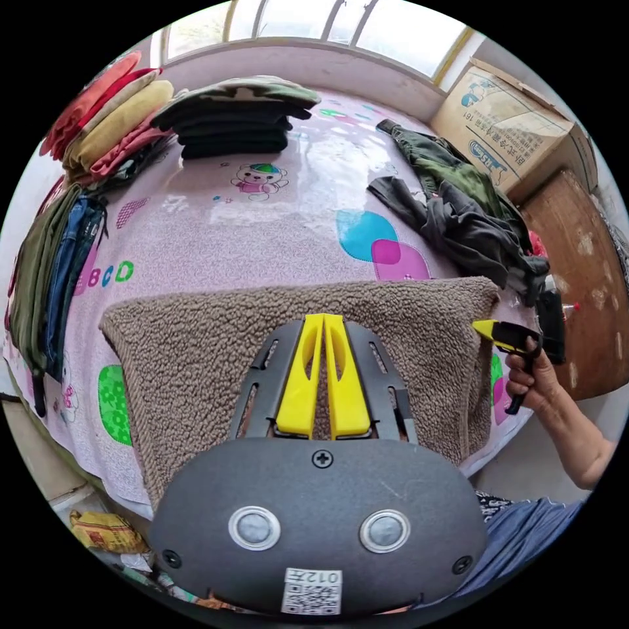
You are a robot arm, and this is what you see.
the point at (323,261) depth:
26.5 cm.
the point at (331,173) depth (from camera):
33.3 cm.
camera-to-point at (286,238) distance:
26.4 cm.
